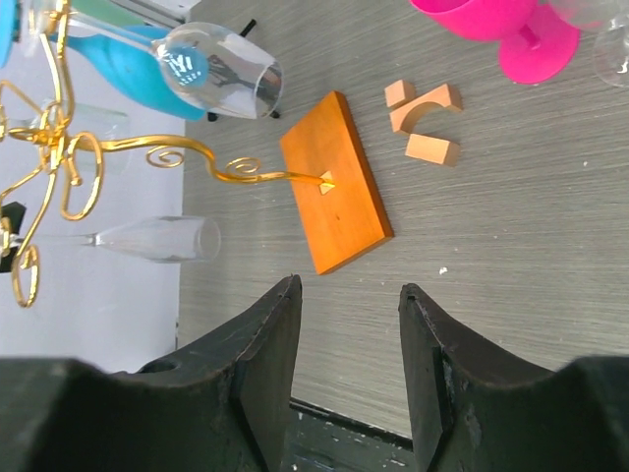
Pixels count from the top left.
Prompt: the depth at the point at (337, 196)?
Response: 538 mm

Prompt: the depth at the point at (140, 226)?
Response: 486 mm

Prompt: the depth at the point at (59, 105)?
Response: 338 mm

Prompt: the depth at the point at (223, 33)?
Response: 357 mm

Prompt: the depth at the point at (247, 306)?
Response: 703 mm

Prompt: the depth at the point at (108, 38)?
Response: 403 mm

